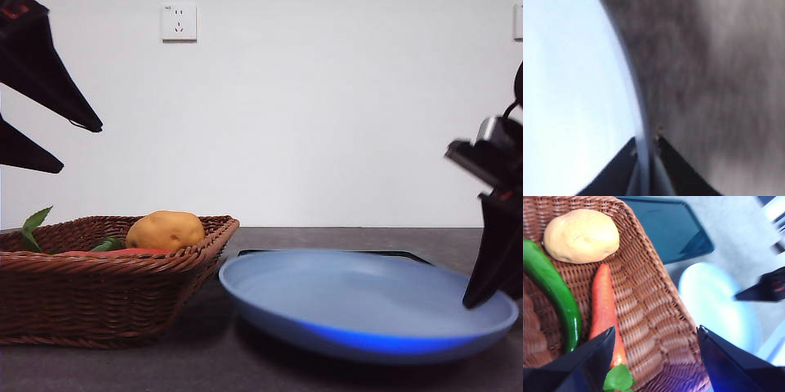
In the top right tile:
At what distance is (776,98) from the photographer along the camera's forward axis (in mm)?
125

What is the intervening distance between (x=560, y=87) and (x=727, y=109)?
0.065 m

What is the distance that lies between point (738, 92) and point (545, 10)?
7.9 centimetres

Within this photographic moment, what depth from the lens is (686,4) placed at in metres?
0.134

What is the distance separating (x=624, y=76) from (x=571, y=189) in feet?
0.196

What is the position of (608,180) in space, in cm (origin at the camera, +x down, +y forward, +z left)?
(2.0, 9.9, 1.1)

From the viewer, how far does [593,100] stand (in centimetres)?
14.7

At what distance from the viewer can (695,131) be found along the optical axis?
143 millimetres

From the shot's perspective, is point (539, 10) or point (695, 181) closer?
point (695, 181)

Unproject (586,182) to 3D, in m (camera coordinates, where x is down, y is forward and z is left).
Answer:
(0.033, 0.154, 0.026)

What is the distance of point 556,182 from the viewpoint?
0.531 feet

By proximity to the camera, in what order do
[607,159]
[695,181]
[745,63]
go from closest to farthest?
[695,181] → [745,63] → [607,159]

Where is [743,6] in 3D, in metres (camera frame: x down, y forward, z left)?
(-0.029, 0.124, -0.029)

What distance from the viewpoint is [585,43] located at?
14.4cm

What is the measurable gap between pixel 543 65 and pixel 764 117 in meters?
0.086

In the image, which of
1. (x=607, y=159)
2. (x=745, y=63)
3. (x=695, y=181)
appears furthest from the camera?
(x=607, y=159)

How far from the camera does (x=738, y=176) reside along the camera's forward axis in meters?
0.138

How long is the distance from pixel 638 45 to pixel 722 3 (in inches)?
1.46

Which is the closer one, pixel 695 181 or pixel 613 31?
pixel 695 181

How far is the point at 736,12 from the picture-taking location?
0.413ft

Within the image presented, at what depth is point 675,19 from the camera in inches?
5.43
